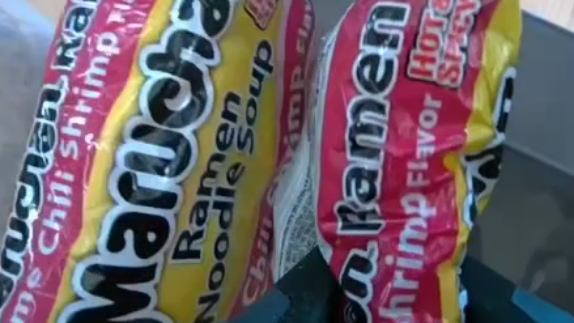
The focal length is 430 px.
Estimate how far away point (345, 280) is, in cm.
7.6
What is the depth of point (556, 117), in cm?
19.1
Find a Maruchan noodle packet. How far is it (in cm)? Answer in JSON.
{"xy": [136, 250], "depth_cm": 8.7}
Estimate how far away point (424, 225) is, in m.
0.072
